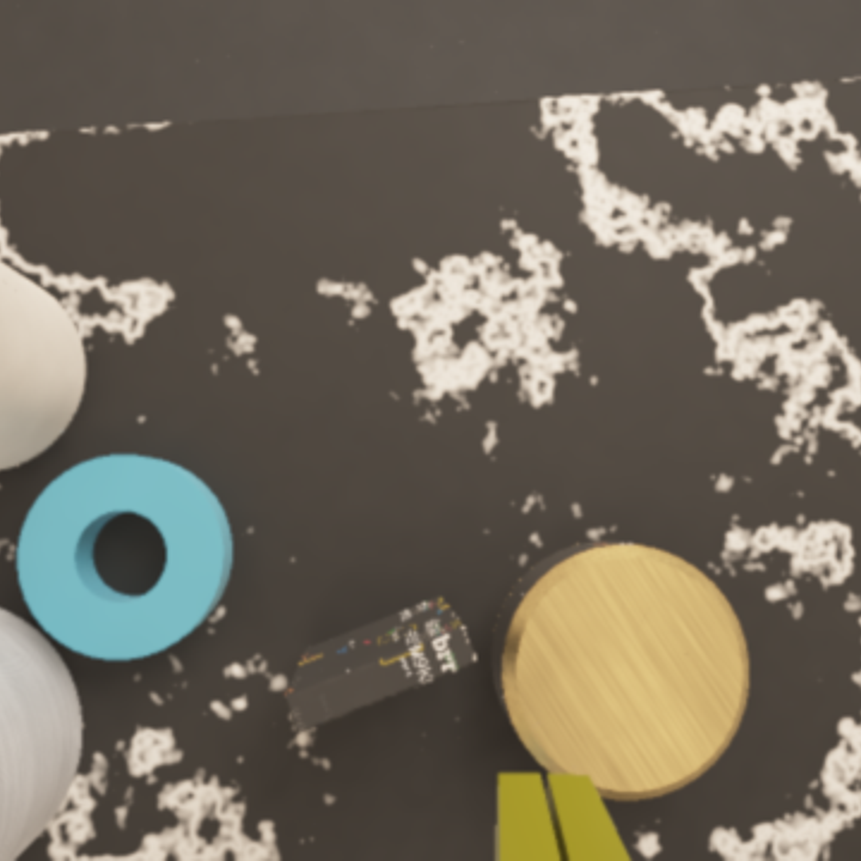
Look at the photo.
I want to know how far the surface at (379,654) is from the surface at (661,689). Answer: 10.3 cm
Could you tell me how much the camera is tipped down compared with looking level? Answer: 84°
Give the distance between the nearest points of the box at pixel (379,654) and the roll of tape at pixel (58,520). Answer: 3.7 cm
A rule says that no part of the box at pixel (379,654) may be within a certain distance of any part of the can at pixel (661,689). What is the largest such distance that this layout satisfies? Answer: 1.6 cm
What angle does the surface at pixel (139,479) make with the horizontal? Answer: 0°
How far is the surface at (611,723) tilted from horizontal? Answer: 0°
